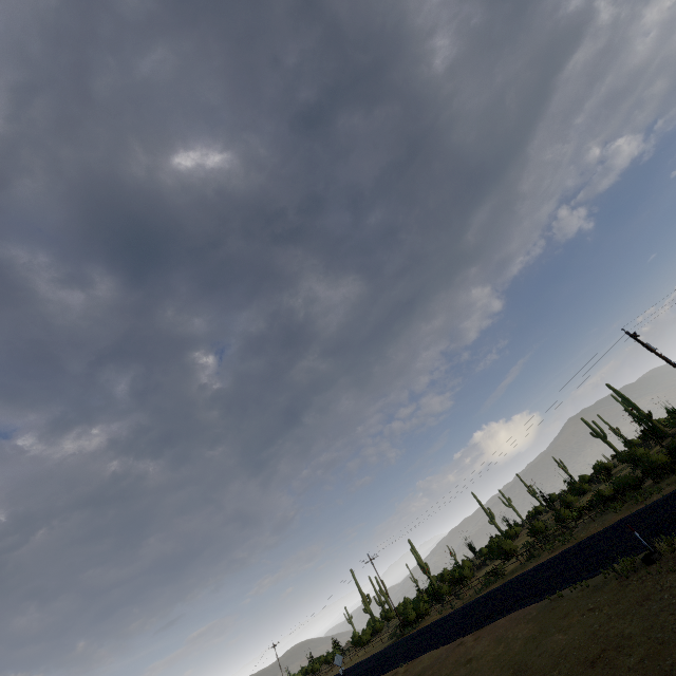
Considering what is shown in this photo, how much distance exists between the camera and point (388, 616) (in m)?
63.0

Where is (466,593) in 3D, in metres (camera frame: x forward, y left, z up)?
(34.53, -13.11, -26.06)

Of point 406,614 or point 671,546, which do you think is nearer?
point 671,546

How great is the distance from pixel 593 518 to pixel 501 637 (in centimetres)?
1675

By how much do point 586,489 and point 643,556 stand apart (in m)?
40.7

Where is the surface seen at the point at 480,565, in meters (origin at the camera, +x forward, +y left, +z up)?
(46.59, -19.58, -31.38)

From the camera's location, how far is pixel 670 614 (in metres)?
8.98

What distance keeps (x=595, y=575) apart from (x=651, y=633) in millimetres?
7070

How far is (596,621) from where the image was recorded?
1120cm

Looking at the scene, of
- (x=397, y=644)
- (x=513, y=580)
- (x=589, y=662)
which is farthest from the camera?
(x=397, y=644)

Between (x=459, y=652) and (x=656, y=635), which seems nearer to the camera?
(x=656, y=635)

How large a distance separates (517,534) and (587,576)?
44776 millimetres

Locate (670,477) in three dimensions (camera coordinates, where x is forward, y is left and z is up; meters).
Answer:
(21.17, -20.81, -8.77)

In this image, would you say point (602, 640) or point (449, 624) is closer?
point (602, 640)

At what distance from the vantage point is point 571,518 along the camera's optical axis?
3108cm

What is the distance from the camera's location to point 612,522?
21891 mm

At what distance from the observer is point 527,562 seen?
1093 inches

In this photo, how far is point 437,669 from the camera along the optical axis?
17750 millimetres

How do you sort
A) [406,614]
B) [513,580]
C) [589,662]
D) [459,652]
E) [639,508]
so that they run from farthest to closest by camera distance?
[406,614] > [513,580] > [639,508] > [459,652] > [589,662]

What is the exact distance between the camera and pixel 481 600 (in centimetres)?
2598

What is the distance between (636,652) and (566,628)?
4369mm

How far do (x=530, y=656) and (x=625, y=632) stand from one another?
415cm

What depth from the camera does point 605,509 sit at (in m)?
25.4
